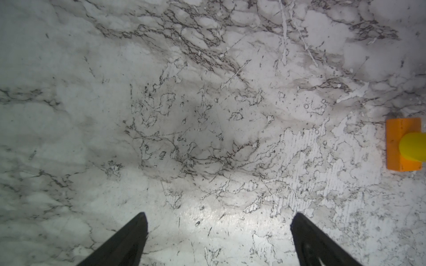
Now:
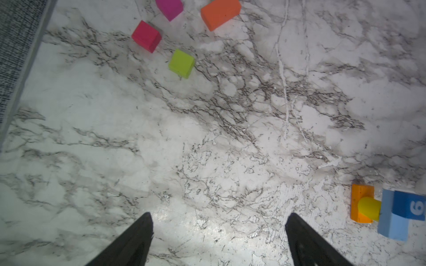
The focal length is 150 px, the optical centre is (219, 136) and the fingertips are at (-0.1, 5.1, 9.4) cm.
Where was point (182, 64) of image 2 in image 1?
out of view
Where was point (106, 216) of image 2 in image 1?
[24, 207]
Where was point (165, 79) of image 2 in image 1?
out of view
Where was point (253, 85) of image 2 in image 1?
out of view
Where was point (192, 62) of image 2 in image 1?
out of view
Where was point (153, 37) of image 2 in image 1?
out of view
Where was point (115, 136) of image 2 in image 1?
[19, 85]
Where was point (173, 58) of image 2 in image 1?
out of view
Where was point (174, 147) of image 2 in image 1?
[116, 92]
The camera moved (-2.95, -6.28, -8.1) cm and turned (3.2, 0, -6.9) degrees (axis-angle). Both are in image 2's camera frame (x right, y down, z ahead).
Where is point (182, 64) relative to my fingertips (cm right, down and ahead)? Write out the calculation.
Match in image 1: out of view, so can't triangulate
Depth by eye ≈ 22.9 cm
Right of the camera ≈ -5.7 cm
Down from the camera ≈ -10.3 cm
Offset = (right, down, depth) - fingertips = (-5.7, -10.3, 22.9) - (-0.1, 5.1, 9.4) = (-5.6, -15.4, 13.5) cm
Between the fingers? no
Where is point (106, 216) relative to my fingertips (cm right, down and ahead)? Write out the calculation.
Match in image 1: (24, 207)
Lens distortion: small
Without the rotation = (24, 207) rotated by (-3.2, 0, 6.9) degrees = (11, 193)
Disparity in x = 11 - 106 = -95 px
Pixels from centre = 11 - 219 = -208 px
Depth = (focal length · move right - pixels from centre · move ahead) / disparity = (150 · (-2.95) - (-208) · (-8.1)) / (-95) = (-442.5 - 1684.8) / (-95) = -2127.3 / (-95) = 22.4 cm
Right of the camera ≈ -17.1 cm
Down from the camera ≈ 11.1 cm
Offset = (right, down, depth) - fingertips = (-17.1, 11.1, 22.4) - (-0.1, 5.1, 9.4) = (-17.0, 6.0, 13.0) cm
Between the fingers? no
